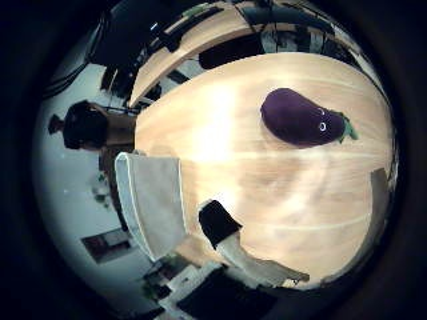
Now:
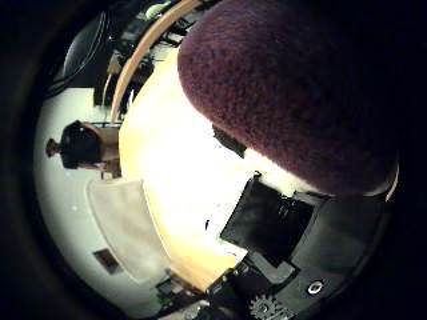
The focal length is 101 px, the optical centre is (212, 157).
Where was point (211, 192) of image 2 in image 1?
[251, 160]
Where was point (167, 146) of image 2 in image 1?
[219, 132]
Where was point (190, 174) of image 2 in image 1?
[238, 150]
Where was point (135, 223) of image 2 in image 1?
[168, 195]
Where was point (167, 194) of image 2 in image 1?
[211, 166]
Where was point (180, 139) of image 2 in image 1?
[233, 129]
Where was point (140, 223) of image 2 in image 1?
[172, 195]
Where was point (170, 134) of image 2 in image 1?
[223, 125]
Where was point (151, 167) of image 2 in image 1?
[195, 147]
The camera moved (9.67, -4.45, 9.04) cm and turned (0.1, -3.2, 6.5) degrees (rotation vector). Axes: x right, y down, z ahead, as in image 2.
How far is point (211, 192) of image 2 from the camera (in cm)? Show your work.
In image 1: (251, 160)
Lens distortion: small
With the camera's turn undone = (251, 160) rotated by (-0.1, 3.2, -6.5) degrees = (258, 155)
Parallax in x = 258 − 211 = 47 px
Pixels from centre = 258 − 212 = 46 px
Depth = (focal length × move right − pixels from centre × move ahead) / parallax = (101 × 9.67 − 46 × 9.04) / 47 = (976.67 − 415.84) / 47 = 560.83 / 47 = 11.9 cm
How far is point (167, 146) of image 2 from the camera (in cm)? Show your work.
In image 1: (219, 132)
Lens distortion: small
With the camera's turn undone = (219, 132) rotated by (-0.1, 3.2, -6.5) degrees = (222, 131)
Parallax in x = 222 − 167 = 55 px
Pixels from centre = 222 − 212 = 10 px
Depth = (focal length × move right − pixels from centre × move ahead) / parallax = (101 × 9.67 − 10 × 9.04) / 55 = (976.67 − 90.4) / 55 = 886.27 / 55 = 16.1 cm
